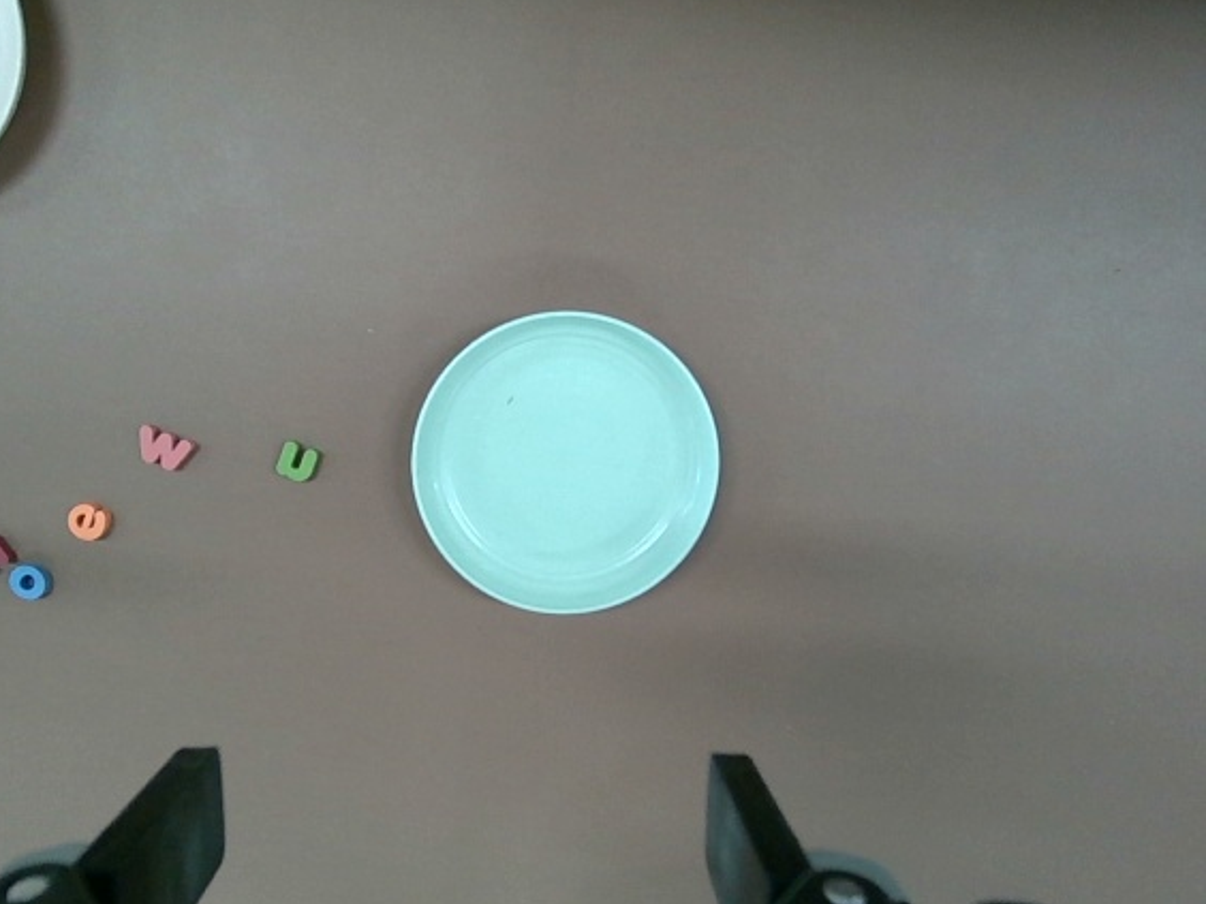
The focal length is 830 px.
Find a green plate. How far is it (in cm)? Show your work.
Position in the image: (567, 462)
Endpoints: (413, 462), (717, 462)
Size in pixels = 717 − 413 = 304 px
Real size ≈ 19.7 cm
Distance from the camera = focal length × real size ÷ size in pixels = 830 × 19.7 ÷ 304 = 53.8 cm
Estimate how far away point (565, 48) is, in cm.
51.6
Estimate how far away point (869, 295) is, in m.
0.540
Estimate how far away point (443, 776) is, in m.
0.603
